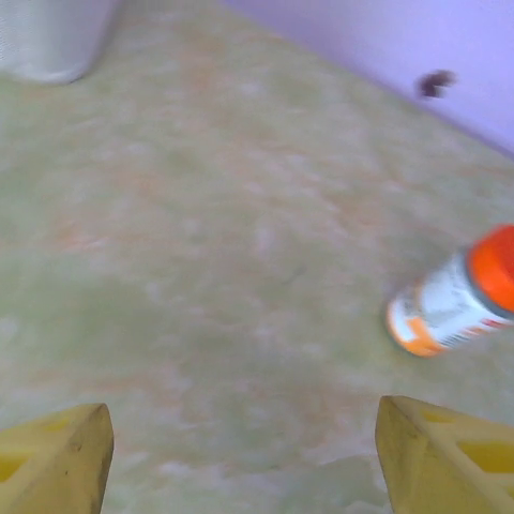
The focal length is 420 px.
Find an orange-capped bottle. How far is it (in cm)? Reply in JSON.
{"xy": [503, 278], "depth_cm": 23.3}
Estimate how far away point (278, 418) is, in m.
0.262
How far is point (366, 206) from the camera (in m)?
0.384
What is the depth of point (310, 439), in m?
0.261
